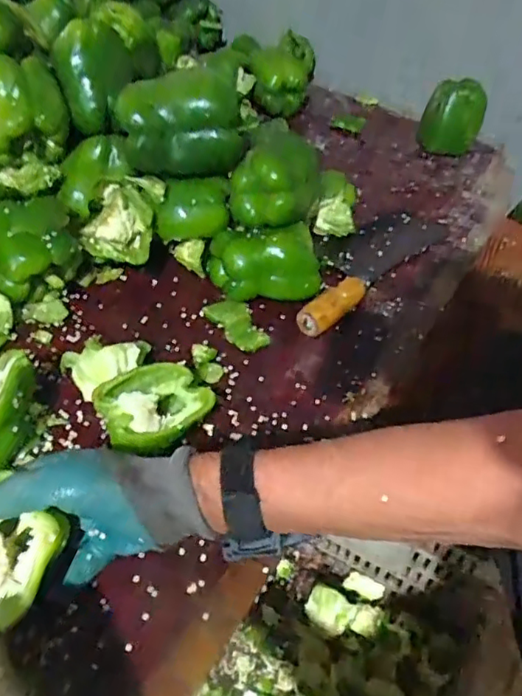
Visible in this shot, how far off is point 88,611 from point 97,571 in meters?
0.025

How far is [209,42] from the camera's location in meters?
0.921

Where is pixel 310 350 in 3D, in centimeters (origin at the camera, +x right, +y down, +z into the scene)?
(4.8, 0.2, 56.1)

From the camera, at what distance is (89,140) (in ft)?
1.886

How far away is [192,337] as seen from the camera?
1.849 ft

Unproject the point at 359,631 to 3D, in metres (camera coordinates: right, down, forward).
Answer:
(0.115, 0.331, 0.688)

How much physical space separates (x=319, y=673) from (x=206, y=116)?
0.594 m

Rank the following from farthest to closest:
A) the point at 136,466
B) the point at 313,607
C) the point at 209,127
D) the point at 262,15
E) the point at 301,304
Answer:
1. the point at 262,15
2. the point at 313,607
3. the point at 301,304
4. the point at 209,127
5. the point at 136,466

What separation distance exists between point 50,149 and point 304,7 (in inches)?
16.43

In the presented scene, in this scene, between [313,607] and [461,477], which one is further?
[313,607]

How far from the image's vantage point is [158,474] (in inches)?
14.42

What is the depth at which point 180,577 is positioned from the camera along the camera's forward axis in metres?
0.419

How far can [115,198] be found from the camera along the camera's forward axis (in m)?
0.554

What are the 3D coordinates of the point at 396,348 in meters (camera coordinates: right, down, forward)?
(0.132, 0.000, 0.570)

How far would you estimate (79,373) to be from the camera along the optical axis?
48.7cm

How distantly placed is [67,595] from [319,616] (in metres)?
0.393

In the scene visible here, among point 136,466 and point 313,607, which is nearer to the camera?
point 136,466

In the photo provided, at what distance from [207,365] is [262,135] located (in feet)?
0.994

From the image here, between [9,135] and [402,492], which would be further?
[9,135]

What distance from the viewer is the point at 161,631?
39.5cm

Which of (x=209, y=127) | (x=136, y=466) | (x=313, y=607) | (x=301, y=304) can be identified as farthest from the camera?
(x=313, y=607)

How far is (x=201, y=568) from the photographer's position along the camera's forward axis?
42.3cm

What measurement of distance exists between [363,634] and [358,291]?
0.403 meters
